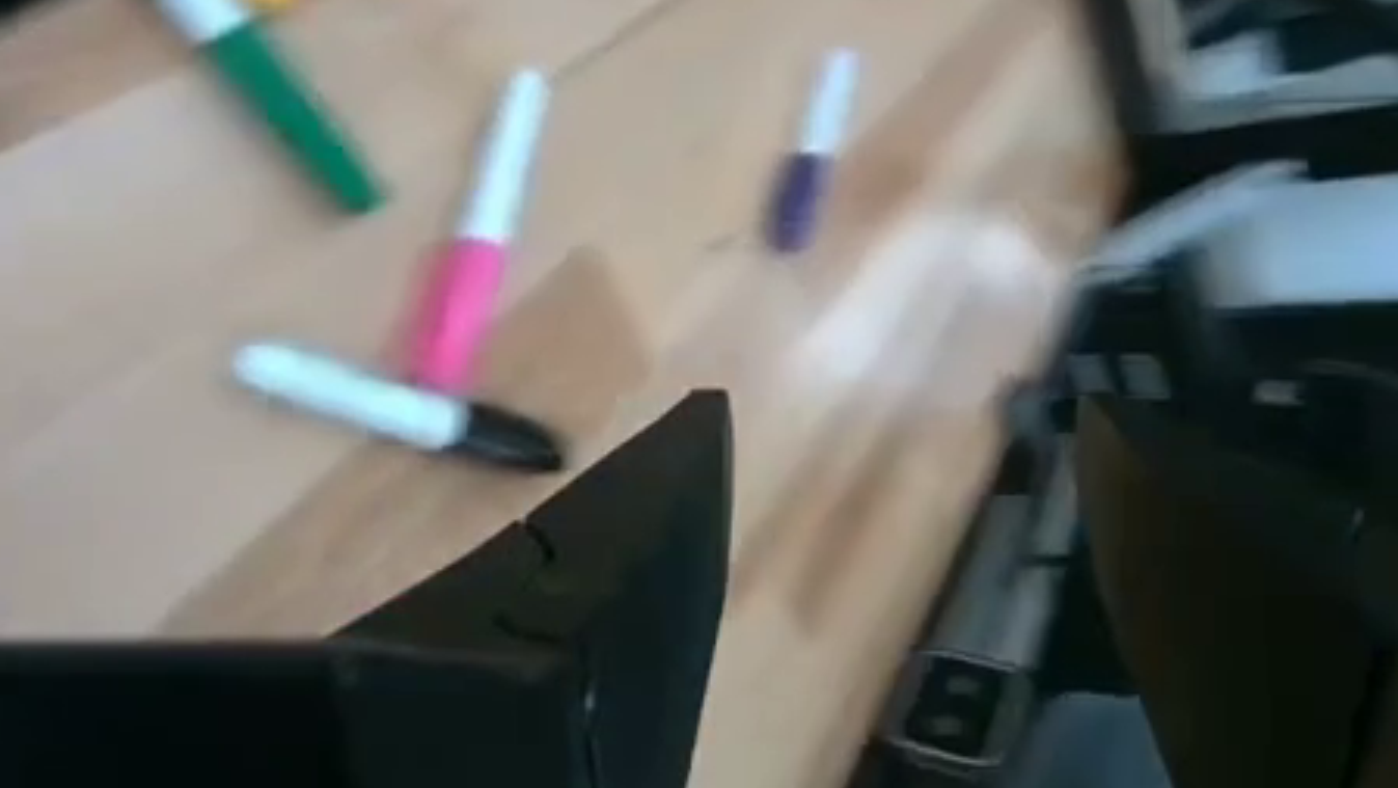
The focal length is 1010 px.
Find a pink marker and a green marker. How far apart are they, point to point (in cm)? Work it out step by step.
Pink marker: at (453, 322), depth ≈ 24.1 cm
Green marker: at (203, 7), depth ≈ 19.9 cm
Difference in the image plane ≈ 7.3 cm
Depth difference = 24.1 - 19.9 = 4.2 cm
Straight-line distance = sqrt(difference in the image plane^2 + depth difference^2) = sqrt(7.3^2 + 4.2^2) = 8.4 cm
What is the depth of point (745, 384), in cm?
34.5
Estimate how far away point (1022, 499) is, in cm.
51.5
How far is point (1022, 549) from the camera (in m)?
0.49
